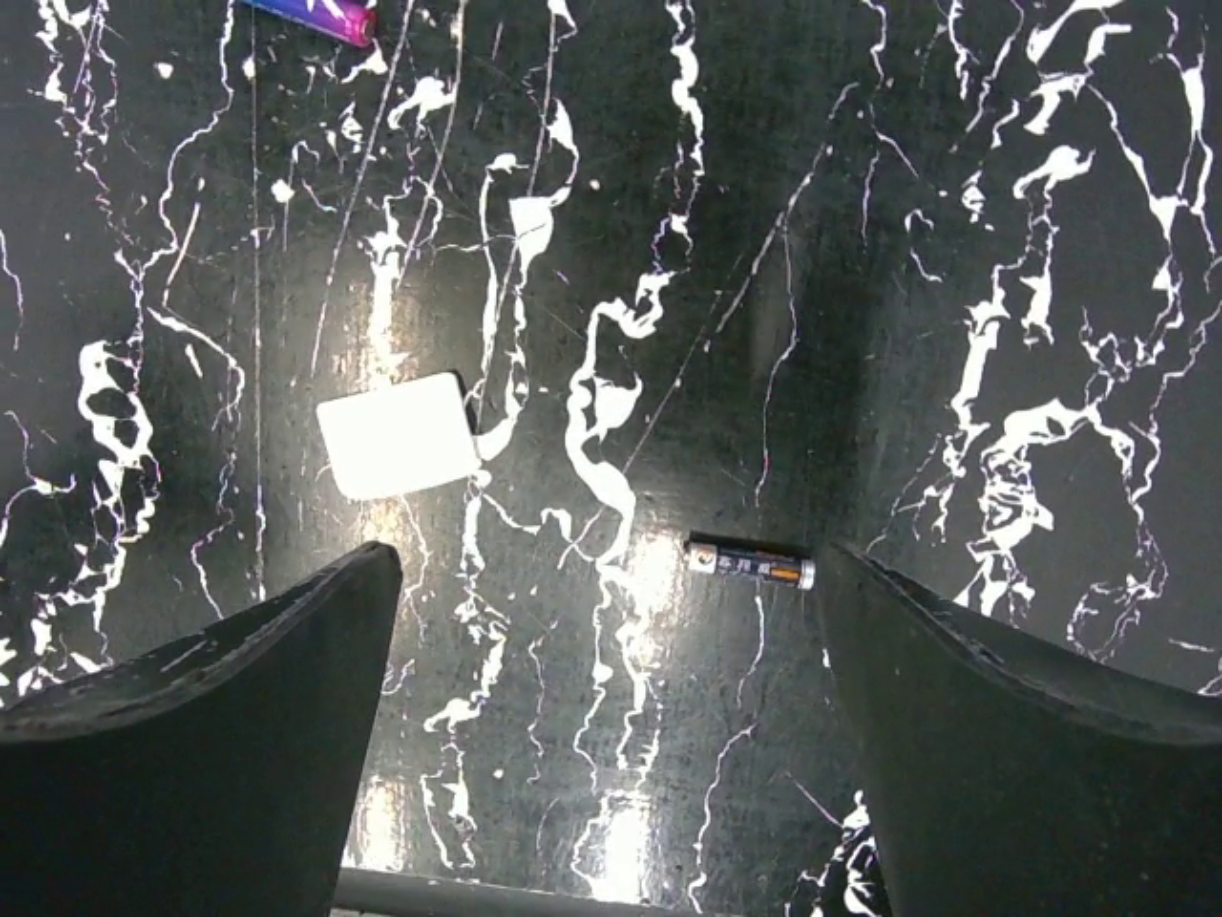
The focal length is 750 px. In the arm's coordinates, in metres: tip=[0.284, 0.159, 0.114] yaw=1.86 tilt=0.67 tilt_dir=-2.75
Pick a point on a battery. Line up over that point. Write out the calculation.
Battery: at (707, 558)
Where the gripper would land: (640, 461)
Gap right in the image ≈ 0.022 m
Gap up in the image ≈ -0.033 m
Image right, in the arm's axes = (cos(yaw), sin(yaw)) = (cos(1.86), sin(1.86)) = (-0.285, 0.958)
Image up, in the arm's axes = (-sin(yaw), cos(yaw)) = (-0.958, -0.285)
Move = gap right × image right + gap up × image up = 0.022 × (-0.285, 0.958) + (-0.033) × (-0.958, -0.285) = (0.025, 0.030) m
Goal = tip + move = (0.284, 0.159) + (0.025, 0.030) = (0.309, 0.189) m
Length of the move = √(0.025² + 0.030²) = 0.039 m
Lined up before moving (within 0.02 m)? 0.039 ≥ 0.02, so no
